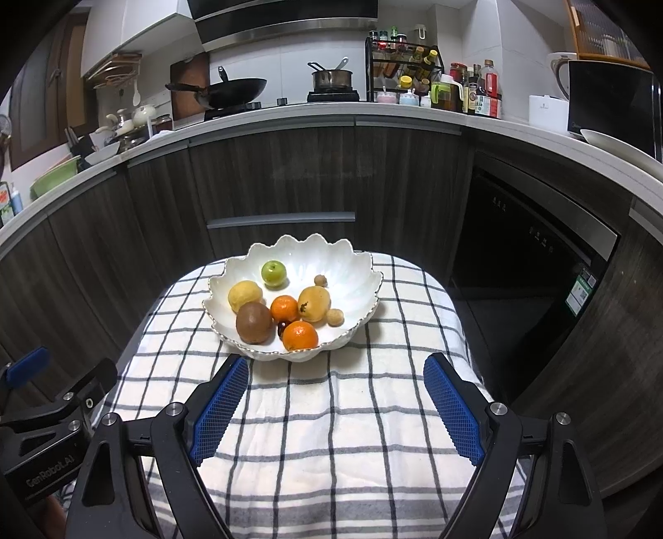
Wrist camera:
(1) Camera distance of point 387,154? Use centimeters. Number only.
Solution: 74.7
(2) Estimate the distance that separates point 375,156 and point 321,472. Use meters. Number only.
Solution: 0.832
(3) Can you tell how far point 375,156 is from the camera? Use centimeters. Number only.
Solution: 75.6
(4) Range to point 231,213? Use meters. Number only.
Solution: 0.896
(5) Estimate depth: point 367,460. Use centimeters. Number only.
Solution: 23.8
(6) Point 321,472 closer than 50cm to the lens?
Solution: yes
